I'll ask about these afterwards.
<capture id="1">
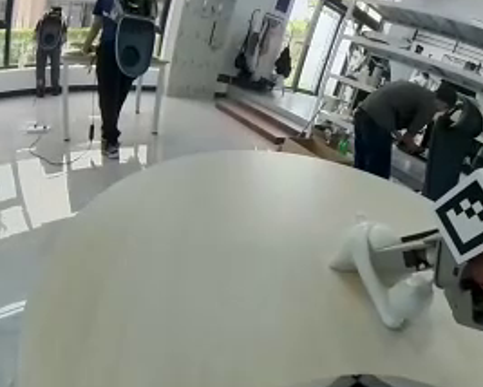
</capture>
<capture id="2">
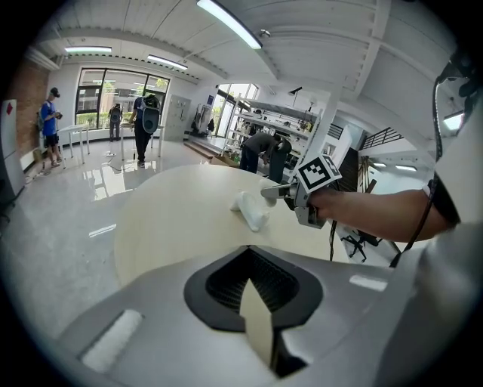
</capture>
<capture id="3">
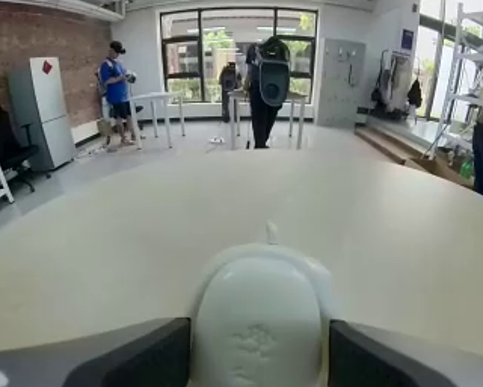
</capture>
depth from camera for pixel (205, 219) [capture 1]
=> Around 434 millimetres.
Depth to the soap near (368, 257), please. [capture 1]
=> Around 320 millimetres.
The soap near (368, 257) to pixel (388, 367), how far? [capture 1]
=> Around 145 millimetres.
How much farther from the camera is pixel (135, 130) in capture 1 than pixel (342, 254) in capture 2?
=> 2799 millimetres.
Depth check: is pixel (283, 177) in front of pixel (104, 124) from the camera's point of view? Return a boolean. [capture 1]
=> True
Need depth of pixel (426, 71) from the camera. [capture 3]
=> Around 4254 millimetres.
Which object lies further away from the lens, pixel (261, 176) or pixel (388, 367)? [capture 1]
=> Pixel (261, 176).
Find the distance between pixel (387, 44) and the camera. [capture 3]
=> Around 4085 millimetres.
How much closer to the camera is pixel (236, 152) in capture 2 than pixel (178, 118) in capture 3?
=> 1812 millimetres.
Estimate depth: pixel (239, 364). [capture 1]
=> Around 227 millimetres.
